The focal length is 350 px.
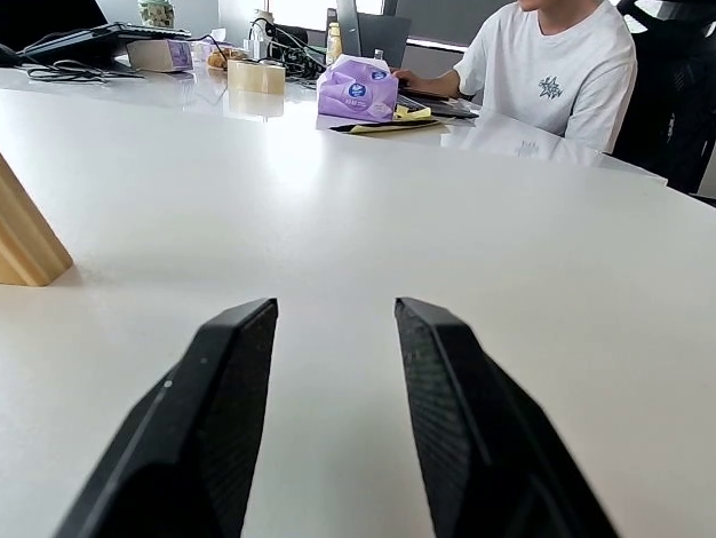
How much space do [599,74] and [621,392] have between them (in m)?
0.940

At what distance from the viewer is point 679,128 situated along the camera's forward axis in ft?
2.960

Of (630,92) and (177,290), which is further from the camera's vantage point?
(630,92)

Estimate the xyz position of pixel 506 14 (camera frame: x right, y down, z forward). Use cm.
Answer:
(38.4, -65.8, 94.3)

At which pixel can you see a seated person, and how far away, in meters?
(551, 64), 0.884 meters

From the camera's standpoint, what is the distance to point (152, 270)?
0.177m

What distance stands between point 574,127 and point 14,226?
1.033 metres

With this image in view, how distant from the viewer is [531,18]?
905 mm

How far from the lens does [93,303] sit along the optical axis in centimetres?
15.2

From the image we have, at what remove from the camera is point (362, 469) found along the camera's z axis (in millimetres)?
106

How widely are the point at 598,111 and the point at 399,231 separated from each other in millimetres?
853

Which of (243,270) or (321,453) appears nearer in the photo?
(321,453)

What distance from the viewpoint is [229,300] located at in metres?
0.167

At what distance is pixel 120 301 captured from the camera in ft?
0.510

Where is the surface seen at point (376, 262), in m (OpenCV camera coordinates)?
(0.012, -0.004, 0.217)

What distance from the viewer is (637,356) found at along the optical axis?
18.1 centimetres

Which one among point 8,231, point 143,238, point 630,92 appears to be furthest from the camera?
point 630,92

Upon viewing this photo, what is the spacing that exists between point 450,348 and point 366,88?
0.556 metres
